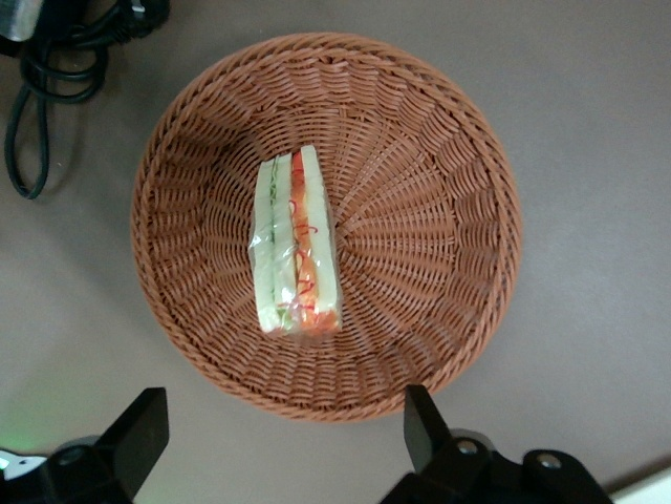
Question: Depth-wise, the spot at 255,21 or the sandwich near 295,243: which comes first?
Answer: That's the sandwich near 295,243.

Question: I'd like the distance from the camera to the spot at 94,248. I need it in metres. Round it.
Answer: It's 0.40 metres away.

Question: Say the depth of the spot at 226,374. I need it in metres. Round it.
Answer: Depth: 0.34 metres.

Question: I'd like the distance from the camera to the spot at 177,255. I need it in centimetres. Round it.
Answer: Maybe 34 centimetres.

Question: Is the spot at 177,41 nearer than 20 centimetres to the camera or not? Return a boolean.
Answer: false

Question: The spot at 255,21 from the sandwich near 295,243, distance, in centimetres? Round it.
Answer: Somewhere around 20 centimetres.

